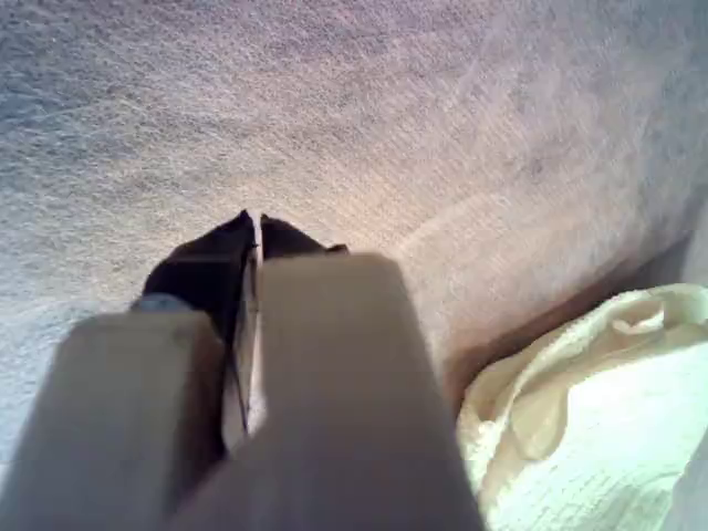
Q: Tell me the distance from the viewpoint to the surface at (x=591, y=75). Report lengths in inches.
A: about 6 in
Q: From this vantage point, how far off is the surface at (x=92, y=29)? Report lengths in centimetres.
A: about 8 cm
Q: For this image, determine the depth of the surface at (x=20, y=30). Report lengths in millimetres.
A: about 71 mm
